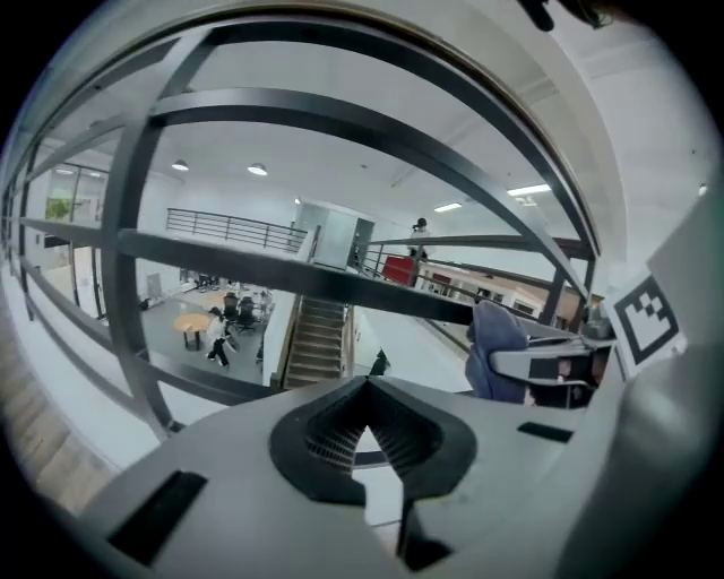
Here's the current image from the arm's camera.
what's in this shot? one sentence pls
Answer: A fisheye wrist view shows a gripper in front of a dark metal railing, with a staircase, a lower floor with a round table and chairs, and white walls beyond.
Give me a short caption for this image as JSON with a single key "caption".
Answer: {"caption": "Fisheye view through a dark railing over an open two-level office"}
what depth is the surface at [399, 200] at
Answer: approx. 6.03 metres
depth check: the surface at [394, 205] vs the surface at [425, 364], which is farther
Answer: the surface at [394, 205]
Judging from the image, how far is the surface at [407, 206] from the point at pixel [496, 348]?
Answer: approx. 7.02 metres
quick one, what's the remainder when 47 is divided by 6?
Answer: The remainder is 5, since 6 times 7 is 42.
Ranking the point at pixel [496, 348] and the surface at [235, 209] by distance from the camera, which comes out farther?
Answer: the surface at [235, 209]
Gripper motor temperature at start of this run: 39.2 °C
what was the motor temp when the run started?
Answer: 39.2 °C
